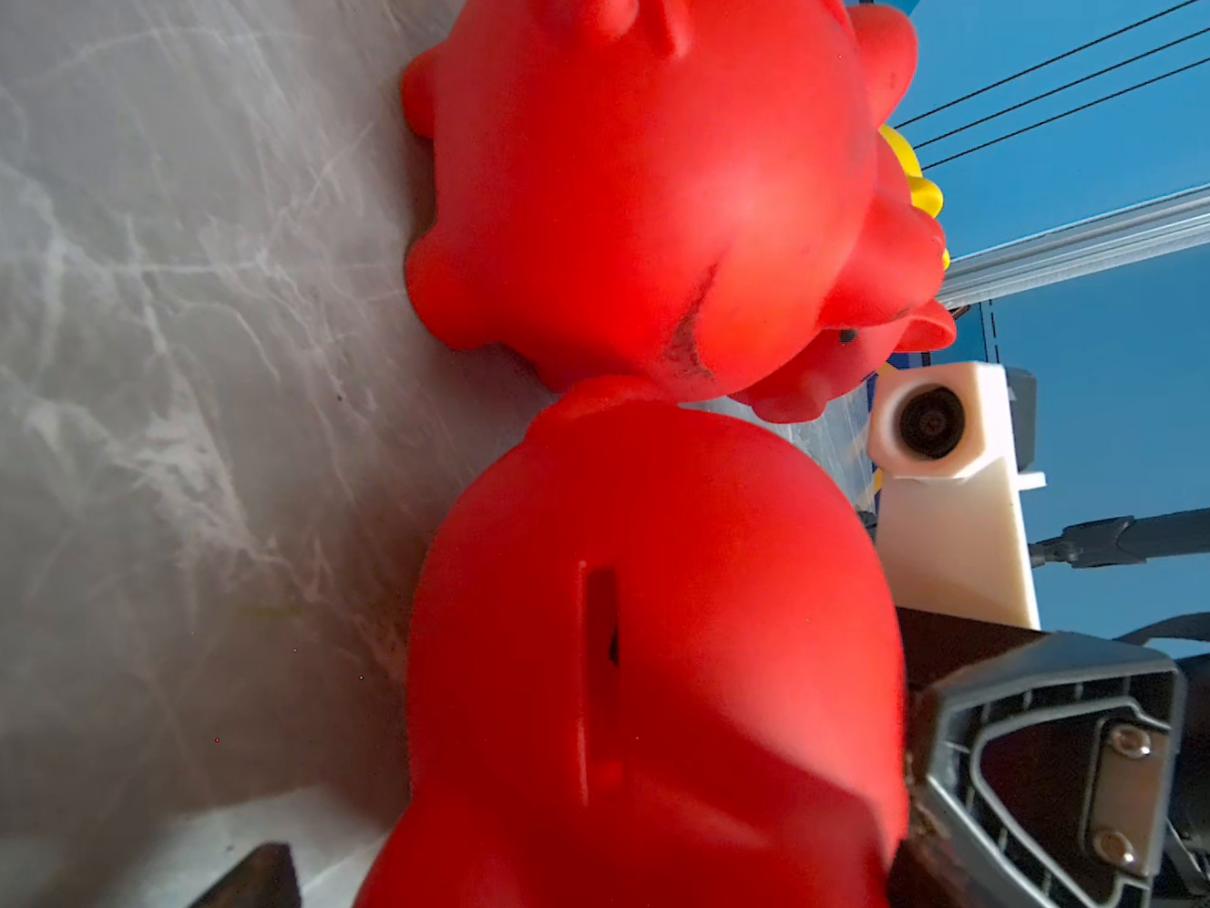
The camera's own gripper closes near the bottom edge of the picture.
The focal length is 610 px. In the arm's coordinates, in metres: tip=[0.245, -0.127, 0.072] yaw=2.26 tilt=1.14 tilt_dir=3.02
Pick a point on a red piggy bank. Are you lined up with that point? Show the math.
Red piggy bank: at (630, 869)
Spot straight below the gripper: (596, 874)
Gap right in the picture ≈ -0.009 m, ignoring height (the point only appears right of the landing spot because of the viewpoint)
Gap up in the picture ≈ 0.003 m
Picture right, in the arm's axes = (cos(yaw), sin(yaw)) = (cos(2.26), sin(2.26)) = (-0.636, 0.772)
Picture up, in the arm's axes = (-sin(yaw), cos(yaw)) = (-0.772, -0.636)
Move = gap right × picture right + gap up × picture up = -0.009 × (-0.636, 0.772) + 0.003 × (-0.772, -0.636) = (0.003, -0.009) m
Target = tip + move = (0.245, -0.127) + (0.003, -0.009) = (0.248, -0.136) m
Length of the move = √(0.003² + (-0.009)²) = 0.009 m
Lined up (within 0.02 m)? 0.009 < 0.02, so yes
